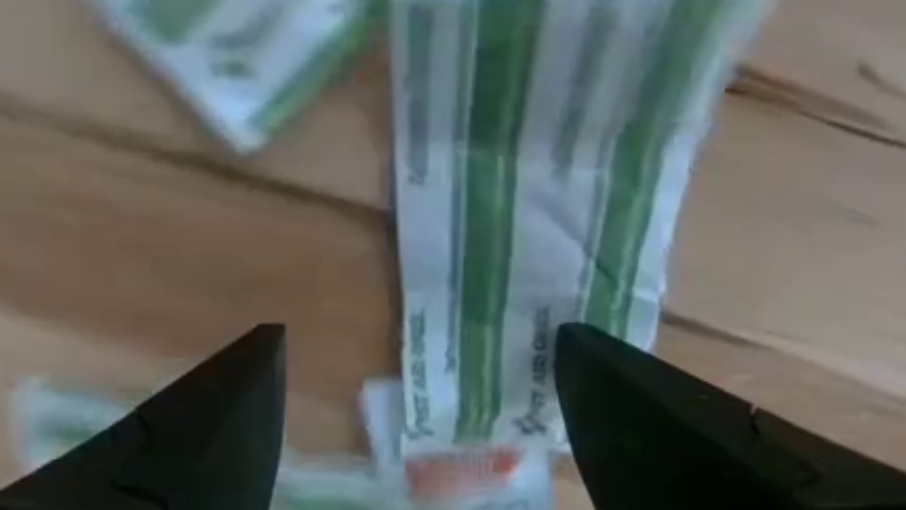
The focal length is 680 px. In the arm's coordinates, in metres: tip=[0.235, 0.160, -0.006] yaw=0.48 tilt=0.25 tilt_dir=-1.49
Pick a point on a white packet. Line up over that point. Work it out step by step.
White packet: at (567, 53)
Spot straight below the gripper: (433, 333)
Error right in the image ≈ 0.014 m
Error up in the image ≈ 0.047 m
Image right, in the arm's axes = (cos(yaw), sin(yaw)) = (cos(0.48), sin(0.48)) = (0.887, 0.462)
Image up, in the arm's axes = (-sin(yaw), cos(yaw)) = (-0.462, 0.887)
Move = error right * image right + error up * image up = 0.014 * (0.887, 0.462) + 0.047 * (-0.462, 0.887) = (-0.009, 0.048) m
Target = tip + move = (0.235, 0.160) + (-0.009, 0.048) = (0.226, 0.208) m
Length of the move = sqrt((-0.009)^2 + 0.048^2) = 0.049 m
Lined up before the move (within 0.02 m)? 0.049 >= 0.02, so no
